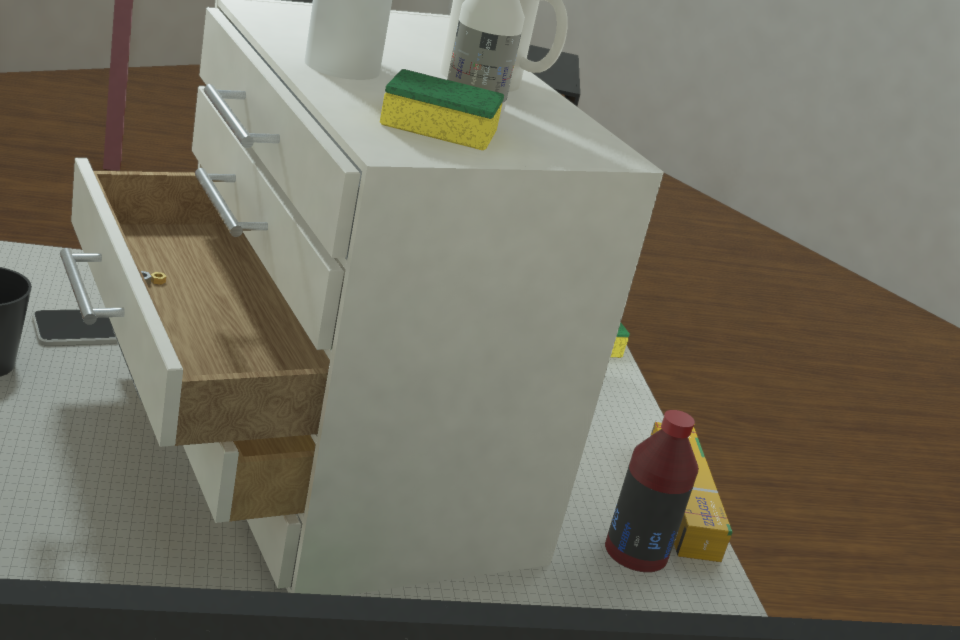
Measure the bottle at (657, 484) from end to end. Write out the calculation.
True span ~ 17.0 cm
Endpoints: (630, 568), (682, 412)
Span in the image = sqrt((682 - 630)**2 + (568 - 412)**2) = 164 px
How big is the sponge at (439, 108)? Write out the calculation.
True span ~ 9.3 cm
Endpoints: (384, 95), (497, 123)
Span in the image = sqrt((497 - 384)**2 + (123 - 95)**2) = 116 px
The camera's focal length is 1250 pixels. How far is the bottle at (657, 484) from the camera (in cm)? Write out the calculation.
Depth = focal length * true span / span in the image = 1250 * 17.0 / 164 = 129.6 cm
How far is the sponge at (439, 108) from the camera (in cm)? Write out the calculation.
Depth = focal length * true span / span in the image = 1250 * 9.3 / 116 = 100.2 cm
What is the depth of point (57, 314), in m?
1.444
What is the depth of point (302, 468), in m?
1.052
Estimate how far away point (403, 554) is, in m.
1.135
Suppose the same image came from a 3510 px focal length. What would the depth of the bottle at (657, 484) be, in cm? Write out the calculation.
Depth = focal length * true span / span in the image = 3510 * 17.0 / 164 = 363.8 cm
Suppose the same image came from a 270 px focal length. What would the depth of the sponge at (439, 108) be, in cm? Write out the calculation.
Depth = focal length * true span / span in the image = 270 * 9.3 / 116 = 21.6 cm
